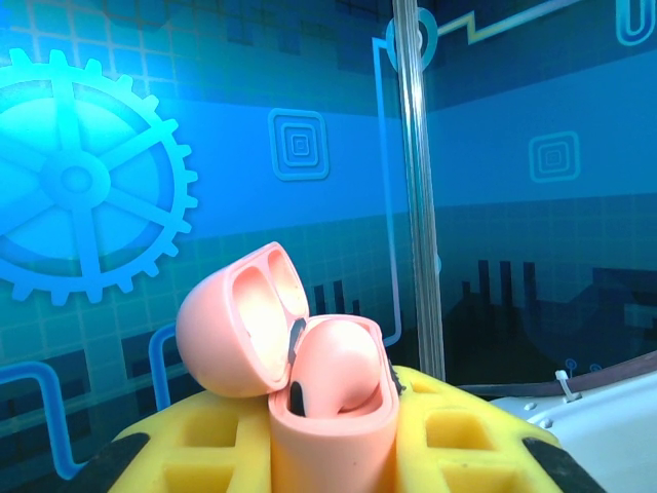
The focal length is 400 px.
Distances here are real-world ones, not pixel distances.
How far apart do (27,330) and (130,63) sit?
1.115ft

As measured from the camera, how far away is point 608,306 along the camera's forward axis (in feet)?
2.002

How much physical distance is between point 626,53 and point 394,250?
472 mm

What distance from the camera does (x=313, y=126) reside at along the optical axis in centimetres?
68.3

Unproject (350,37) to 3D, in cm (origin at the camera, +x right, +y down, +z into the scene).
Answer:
(4.1, -38.4, 73.2)

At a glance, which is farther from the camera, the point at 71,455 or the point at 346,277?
the point at 346,277

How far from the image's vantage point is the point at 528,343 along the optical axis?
0.715 m

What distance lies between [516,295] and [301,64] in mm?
553

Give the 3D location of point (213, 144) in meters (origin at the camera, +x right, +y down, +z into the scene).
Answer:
(-0.165, -0.145, 0.571)

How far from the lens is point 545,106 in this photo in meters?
0.639

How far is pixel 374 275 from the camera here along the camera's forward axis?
77.7 cm

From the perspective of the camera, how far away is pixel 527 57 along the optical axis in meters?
0.649

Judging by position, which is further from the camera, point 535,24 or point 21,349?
point 535,24

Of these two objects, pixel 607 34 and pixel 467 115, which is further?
pixel 467 115

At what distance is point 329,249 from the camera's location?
0.706m

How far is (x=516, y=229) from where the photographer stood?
27.66 inches

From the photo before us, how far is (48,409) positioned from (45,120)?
0.325 meters
